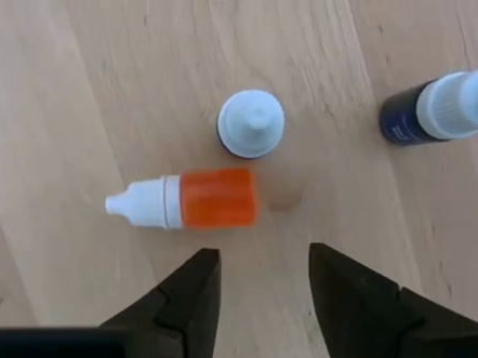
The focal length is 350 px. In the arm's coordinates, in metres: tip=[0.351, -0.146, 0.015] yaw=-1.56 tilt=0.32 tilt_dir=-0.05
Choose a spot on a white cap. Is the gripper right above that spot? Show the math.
White cap: at (251, 121)
Going straight down, the gripper lands at: (260, 247)
Error right in the picture: about -0.007 m
Error up in the picture: about 0.036 m
Picture right, in the arm's axes = (cos(yaw), sin(yaw)) = (cos(-1.56), sin(-1.56)) = (0.011, -1.000)
Picture up, in the arm's axes = (-sin(yaw), cos(yaw)) = (1.000, 0.011)
Move = error right * picture right + error up * picture up = -0.007 * (0.011, -1.000) + 0.036 * (1.000, 0.011) = (0.036, 0.007) m
New position = tip + move = (0.351, -0.146) + (0.036, 0.007) = (0.387, -0.139) m
Distance to move = sqrt(0.036^2 + 0.007^2) = 0.037 m
Lined up (within 0.02 m)? 0.037 >= 0.02, so no
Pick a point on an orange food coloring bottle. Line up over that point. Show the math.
Orange food coloring bottle: at (193, 200)
Going straight down, the gripper lands at: (260, 247)
Error right in the picture: about -0.022 m
Error up in the picture: about 0.017 m
Picture right, in the arm's axes = (cos(yaw), sin(yaw)) = (cos(-1.56), sin(-1.56)) = (0.011, -1.000)
Picture up, in the arm's axes = (-sin(yaw), cos(yaw)) = (1.000, 0.011)
Move = error right * picture right + error up * picture up = -0.022 * (0.011, -1.000) + 0.017 * (1.000, 0.011) = (0.017, 0.022) m
New position = tip + move = (0.351, -0.146) + (0.017, 0.022) = (0.368, -0.124) m
Distance to move = sqrt(0.017^2 + 0.022^2) = 0.028 m
Lined up already (within 0.02 m)? 0.028 >= 0.02, so no
